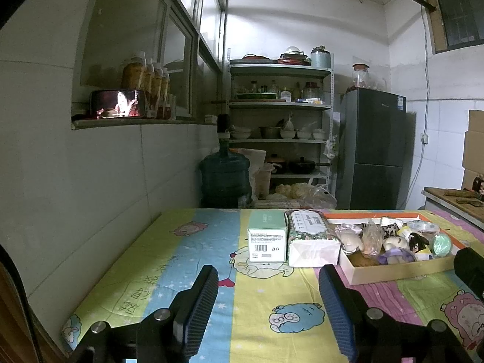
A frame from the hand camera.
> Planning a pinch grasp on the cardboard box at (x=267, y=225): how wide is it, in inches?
About 2.5 inches.
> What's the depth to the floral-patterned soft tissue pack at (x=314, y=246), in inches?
About 14.2 inches.
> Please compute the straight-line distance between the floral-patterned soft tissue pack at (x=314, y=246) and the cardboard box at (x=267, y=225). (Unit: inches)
About 3.4 inches.
